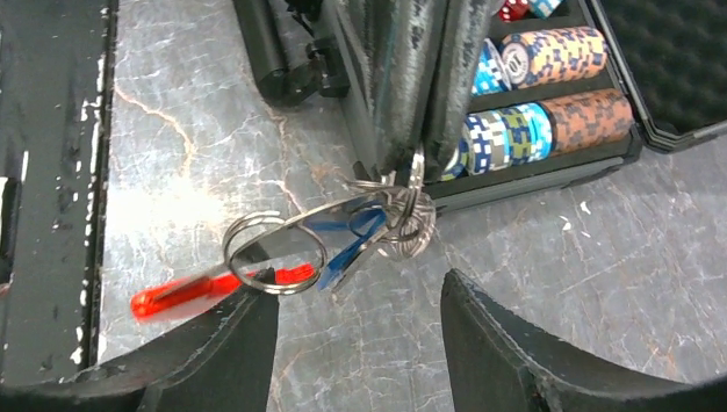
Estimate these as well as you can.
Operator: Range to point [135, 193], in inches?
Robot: 12.5 inches
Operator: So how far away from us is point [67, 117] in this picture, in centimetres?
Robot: 31.9 centimetres
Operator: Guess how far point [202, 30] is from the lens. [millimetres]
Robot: 360 millimetres
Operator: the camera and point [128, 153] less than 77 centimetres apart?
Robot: Yes
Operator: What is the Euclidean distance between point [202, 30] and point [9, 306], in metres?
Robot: 0.216 metres
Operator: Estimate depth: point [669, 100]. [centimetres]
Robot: 37.8 centimetres
